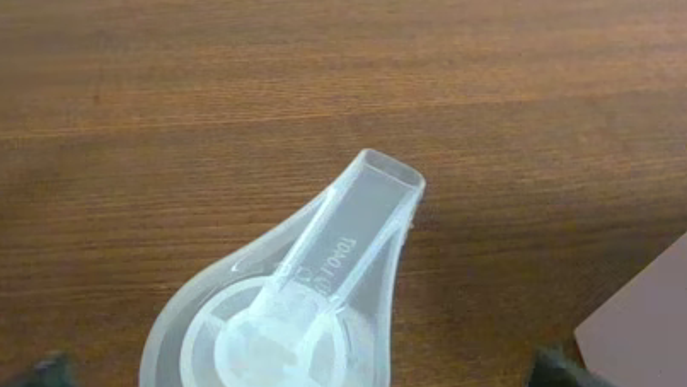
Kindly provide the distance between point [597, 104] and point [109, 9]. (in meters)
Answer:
0.326
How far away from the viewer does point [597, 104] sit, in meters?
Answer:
0.342
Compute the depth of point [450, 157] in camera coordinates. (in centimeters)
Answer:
31.3
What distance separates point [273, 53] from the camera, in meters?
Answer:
0.355
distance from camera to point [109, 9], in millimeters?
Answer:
374
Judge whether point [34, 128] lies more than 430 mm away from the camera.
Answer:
no
